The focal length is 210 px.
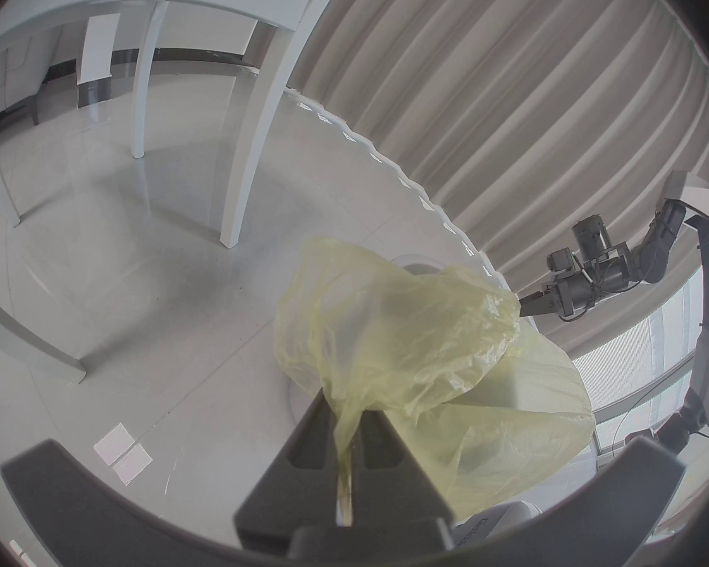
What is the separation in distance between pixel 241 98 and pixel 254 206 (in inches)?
33.28

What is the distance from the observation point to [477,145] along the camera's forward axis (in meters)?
0.873

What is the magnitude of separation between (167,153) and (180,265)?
373mm

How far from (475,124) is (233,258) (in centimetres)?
124.7

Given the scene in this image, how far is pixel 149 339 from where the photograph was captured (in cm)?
22.6

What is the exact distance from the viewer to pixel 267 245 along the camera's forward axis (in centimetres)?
42.8

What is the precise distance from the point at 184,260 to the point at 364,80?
139.3 cm

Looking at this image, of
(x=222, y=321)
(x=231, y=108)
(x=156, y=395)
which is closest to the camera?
(x=156, y=395)

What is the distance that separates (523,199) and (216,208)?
1.300m

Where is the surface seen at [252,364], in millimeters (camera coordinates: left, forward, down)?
(157, 302, 128)

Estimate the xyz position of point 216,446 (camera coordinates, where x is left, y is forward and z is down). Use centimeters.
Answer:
(18.2, 21.3, 22.4)

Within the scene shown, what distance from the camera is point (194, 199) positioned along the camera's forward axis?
1.223 feet

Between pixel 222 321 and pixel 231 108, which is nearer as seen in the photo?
pixel 222 321

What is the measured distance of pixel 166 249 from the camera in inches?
11.70

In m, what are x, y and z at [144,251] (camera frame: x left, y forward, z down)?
(0.367, 0.269, -0.051)

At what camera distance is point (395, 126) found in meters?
1.000

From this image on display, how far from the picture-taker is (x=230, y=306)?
324 millimetres

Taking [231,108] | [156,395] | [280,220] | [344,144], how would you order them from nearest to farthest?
[156,395] < [280,220] < [231,108] < [344,144]

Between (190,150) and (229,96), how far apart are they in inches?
24.48

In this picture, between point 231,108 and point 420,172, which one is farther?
point 420,172

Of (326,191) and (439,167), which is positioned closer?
(326,191)

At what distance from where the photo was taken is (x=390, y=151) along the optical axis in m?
1.126

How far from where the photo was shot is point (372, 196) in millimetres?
817
